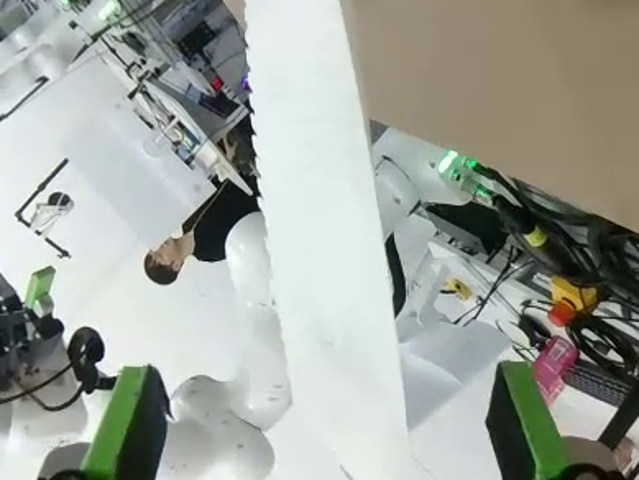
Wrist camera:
(1) The surface at x=119, y=211 vs the surface at x=465, y=130: is the first one farther from the camera?
Solution: Yep
(2) The surface at x=240, y=255 from the surface at x=262, y=396, distance? Roughly is fine.
Solution: Roughly 24 centimetres
(3) The surface at x=465, y=130 from the surface at x=140, y=203, distance? Roughly is fine.
Solution: Roughly 211 centimetres
(4) Which is closer: the surface at x=572, y=227, the surface at x=439, y=401?
Solution: The surface at x=572, y=227
(5) For this image, determine the depth of the surface at x=140, y=203. Roughly is fine.
Solution: Roughly 247 centimetres
(6) Find the distance between the surface at x=439, y=401 and the surface at x=572, y=227. Roughly is fine.
Solution: Roughly 37 centimetres
